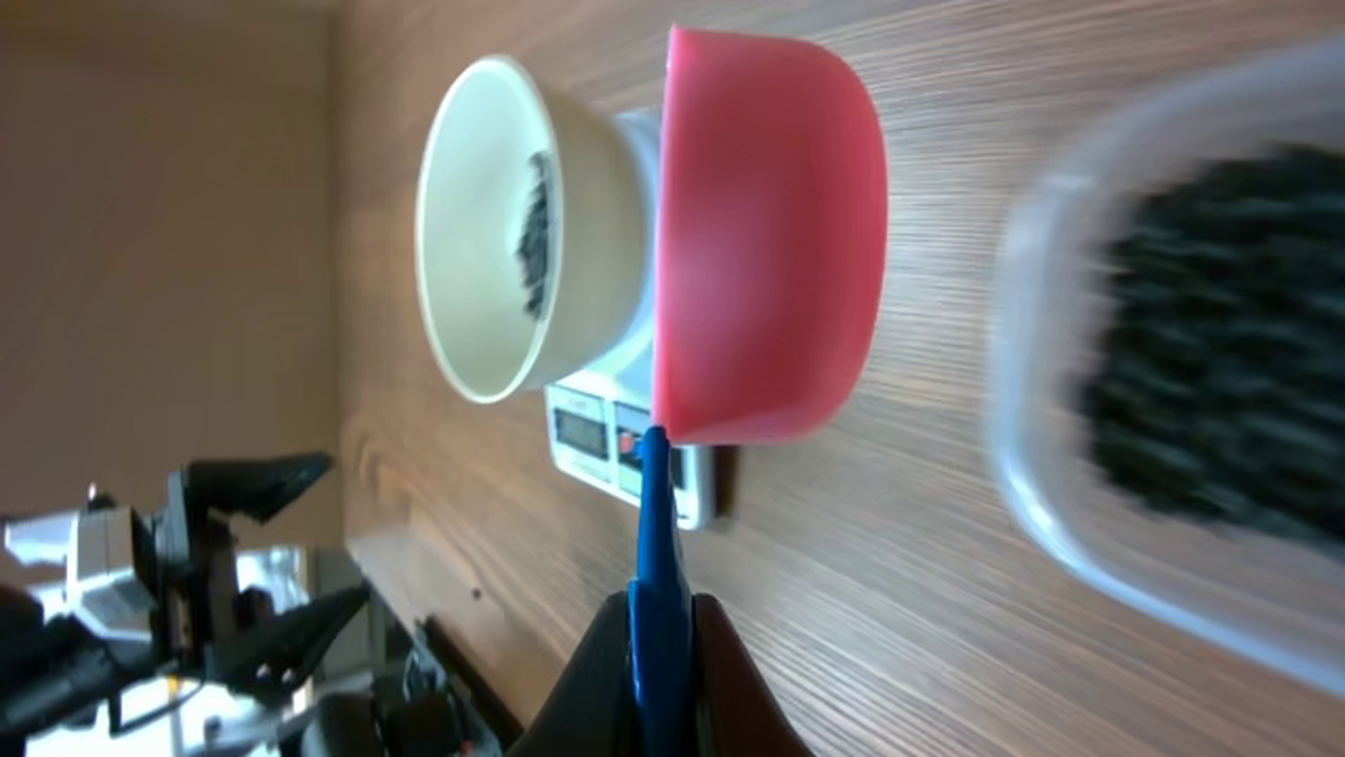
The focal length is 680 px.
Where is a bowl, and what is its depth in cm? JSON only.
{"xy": [530, 209], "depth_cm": 41.2}
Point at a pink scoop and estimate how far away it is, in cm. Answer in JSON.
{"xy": [772, 200], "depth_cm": 11.3}
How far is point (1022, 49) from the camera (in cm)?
22.9
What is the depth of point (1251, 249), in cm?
14.7
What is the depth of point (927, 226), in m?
0.261
